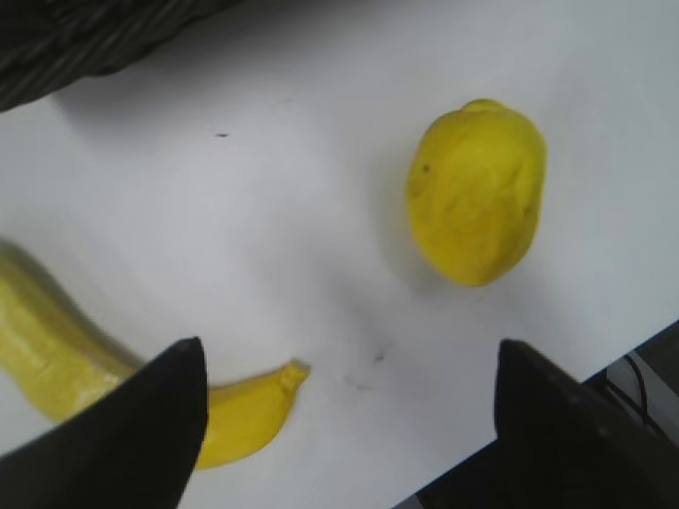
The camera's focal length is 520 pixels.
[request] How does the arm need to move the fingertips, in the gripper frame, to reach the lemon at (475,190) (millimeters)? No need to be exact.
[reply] right by 50 millimeters, up by 19 millimeters, forward by 98 millimeters
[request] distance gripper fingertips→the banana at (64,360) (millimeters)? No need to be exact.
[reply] 173 millimeters
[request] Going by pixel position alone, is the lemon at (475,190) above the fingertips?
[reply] yes
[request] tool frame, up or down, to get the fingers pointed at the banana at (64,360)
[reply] down
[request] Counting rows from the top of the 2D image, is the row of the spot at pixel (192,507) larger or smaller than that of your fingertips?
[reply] larger
